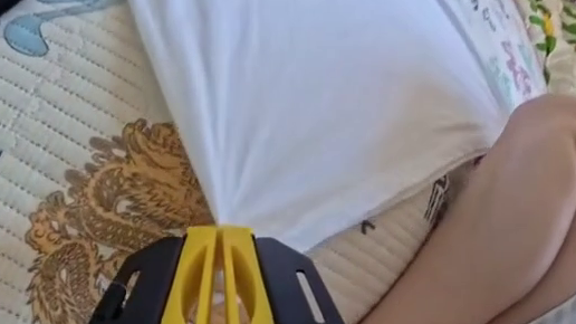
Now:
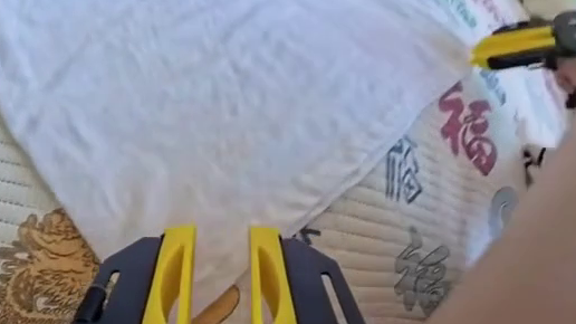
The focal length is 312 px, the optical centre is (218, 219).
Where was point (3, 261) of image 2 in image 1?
[96, 152]
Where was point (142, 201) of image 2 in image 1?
[247, 148]
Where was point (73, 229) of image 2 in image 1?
[179, 147]
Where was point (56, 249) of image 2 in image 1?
[156, 159]
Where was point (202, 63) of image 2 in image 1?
[317, 55]
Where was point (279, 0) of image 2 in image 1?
[379, 32]
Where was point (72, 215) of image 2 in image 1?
[181, 134]
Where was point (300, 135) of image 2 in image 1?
[373, 144]
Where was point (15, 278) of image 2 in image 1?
[102, 172]
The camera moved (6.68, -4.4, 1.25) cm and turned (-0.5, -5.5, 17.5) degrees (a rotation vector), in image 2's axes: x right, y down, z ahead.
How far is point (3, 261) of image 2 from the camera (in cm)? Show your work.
Match in image 1: (96, 152)
Lens distortion: too large to triangulate
Estimated depth ≈ 16.0 cm
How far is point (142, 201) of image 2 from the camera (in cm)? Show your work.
Match in image 1: (247, 148)
Lens distortion: small
Corrected for the turn = (247, 148) rotated by (0.5, 5.5, -17.5) degrees = (254, 134)
Disparity in x = 254 - 142 = 112 px
Pixels from centre = 254 - 218 = 36 px
Depth = (focal length · move right - pixels from centre · move ahead) / disparity = (312 · 6.68 - 36 · 1.25) / 112 = (2084.16 - 45) / 112 = 2039.16 / 112 = 18.2 cm
